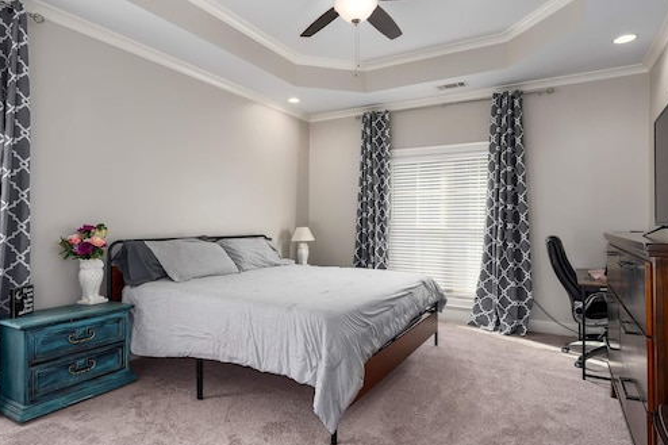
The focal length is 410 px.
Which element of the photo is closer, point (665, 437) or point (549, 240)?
point (665, 437)

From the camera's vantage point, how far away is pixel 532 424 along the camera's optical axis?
102 inches

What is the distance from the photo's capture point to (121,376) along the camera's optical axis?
306 cm

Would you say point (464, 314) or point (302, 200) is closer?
point (464, 314)

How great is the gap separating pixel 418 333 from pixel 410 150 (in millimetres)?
2714

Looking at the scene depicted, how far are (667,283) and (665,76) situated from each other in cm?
291

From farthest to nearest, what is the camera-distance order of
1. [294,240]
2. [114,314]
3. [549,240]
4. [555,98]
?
[294,240]
[555,98]
[549,240]
[114,314]

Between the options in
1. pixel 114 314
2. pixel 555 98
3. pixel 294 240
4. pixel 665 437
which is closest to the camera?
pixel 665 437

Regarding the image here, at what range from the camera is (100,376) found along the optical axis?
9.61 feet

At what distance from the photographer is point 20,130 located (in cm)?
275

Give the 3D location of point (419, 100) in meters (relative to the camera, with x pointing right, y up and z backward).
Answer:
(1.11, 1.58, -5.27)

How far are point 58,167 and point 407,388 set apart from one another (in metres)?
3.14

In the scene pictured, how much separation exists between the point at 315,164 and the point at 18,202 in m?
3.94

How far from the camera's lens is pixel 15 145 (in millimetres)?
2734

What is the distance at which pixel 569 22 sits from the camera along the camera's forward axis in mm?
3408

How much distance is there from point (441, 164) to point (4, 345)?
4.66 metres

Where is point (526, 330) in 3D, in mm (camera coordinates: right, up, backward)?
(2136, -1196, -4607)

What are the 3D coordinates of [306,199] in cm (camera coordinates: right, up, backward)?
(-42, 35, -617)

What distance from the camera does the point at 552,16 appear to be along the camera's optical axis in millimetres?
3607

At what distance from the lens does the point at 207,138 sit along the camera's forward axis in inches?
176

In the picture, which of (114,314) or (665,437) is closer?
(665,437)

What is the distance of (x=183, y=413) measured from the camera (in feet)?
8.83

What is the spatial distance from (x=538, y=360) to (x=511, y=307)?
3.09ft
